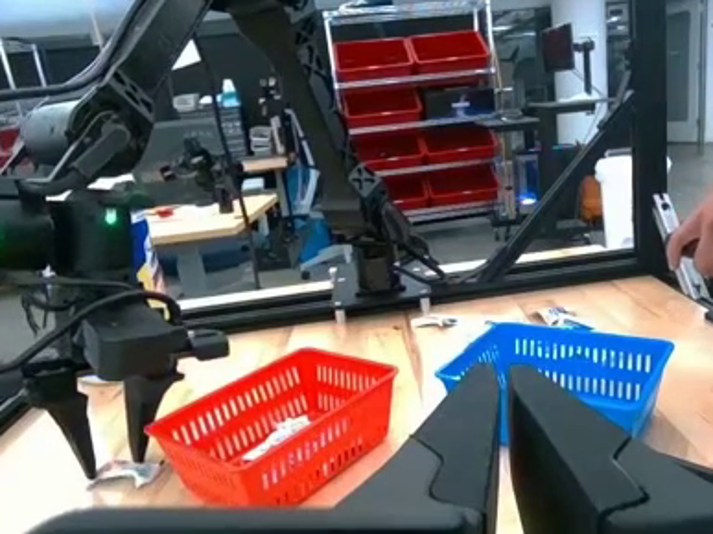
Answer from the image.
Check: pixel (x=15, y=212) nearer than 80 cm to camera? Yep.
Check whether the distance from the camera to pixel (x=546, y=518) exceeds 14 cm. Nope.
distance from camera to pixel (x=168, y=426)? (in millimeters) 447 mm.
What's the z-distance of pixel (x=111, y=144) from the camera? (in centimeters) 45.2 cm.
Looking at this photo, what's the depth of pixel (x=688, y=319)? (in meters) 0.599 m.
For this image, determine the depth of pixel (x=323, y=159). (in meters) 0.686 m.
